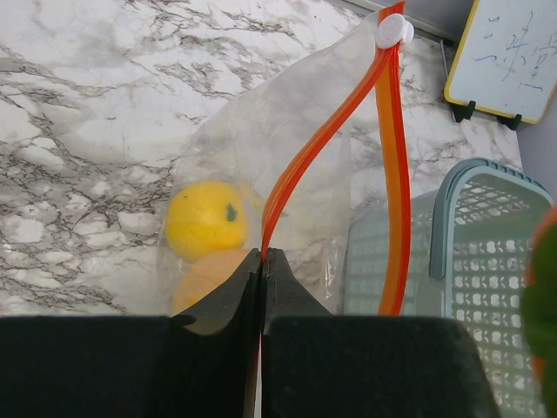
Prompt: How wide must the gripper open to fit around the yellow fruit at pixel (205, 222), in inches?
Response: approx. 2.8 inches

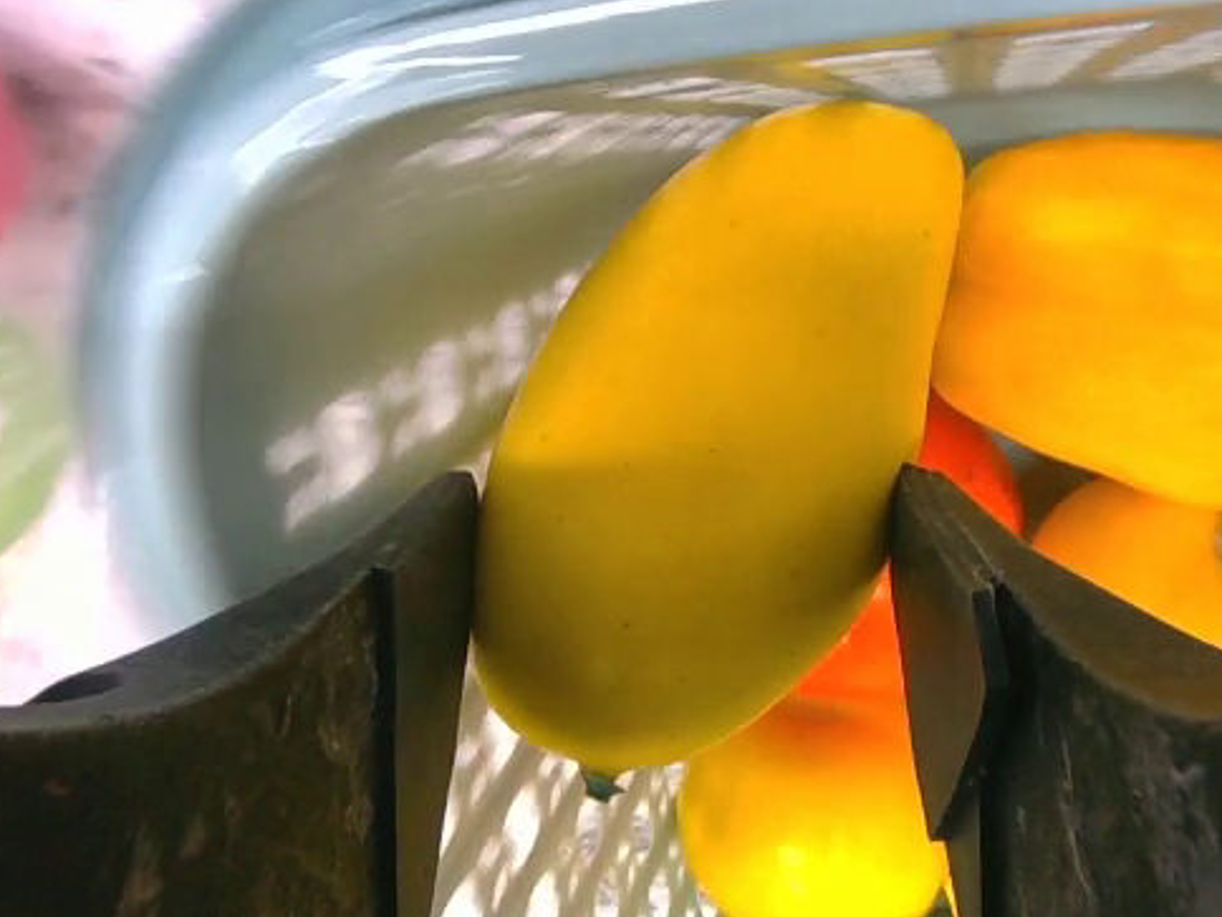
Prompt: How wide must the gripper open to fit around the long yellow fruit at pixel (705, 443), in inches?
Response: approx. 2.1 inches

